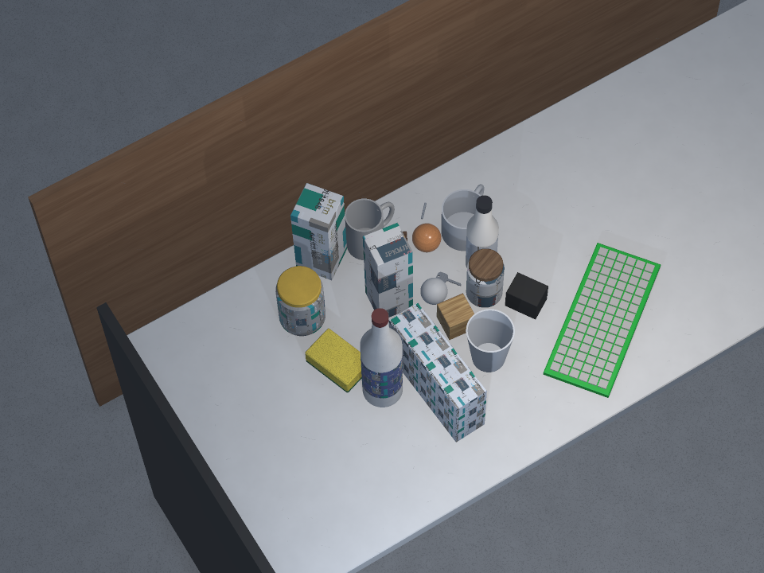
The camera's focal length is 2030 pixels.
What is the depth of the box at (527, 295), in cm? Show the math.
Physical size ≈ 7.3 cm
Endpoints: (509, 287), (543, 303)
Size in pixels = √((543 − 509)² + (303 − 287)²) = 38 px
Depth = focal length × physical size ÷ size in pixels = 2030 × 7.3 ÷ 38 = 390.0 cm
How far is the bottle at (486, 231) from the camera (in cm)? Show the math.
Physical size ≈ 5.6 cm
Endpoints: (467, 231), (497, 232)
Size in pixels = √((497 − 467)² + (232 − 231)²) = 30 px
Depth = focal length × physical size ÷ size in pixels = 2030 × 5.6 ÷ 30 = 378.9 cm
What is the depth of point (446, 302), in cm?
383.9
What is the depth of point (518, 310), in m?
3.884
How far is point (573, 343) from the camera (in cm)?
383.7
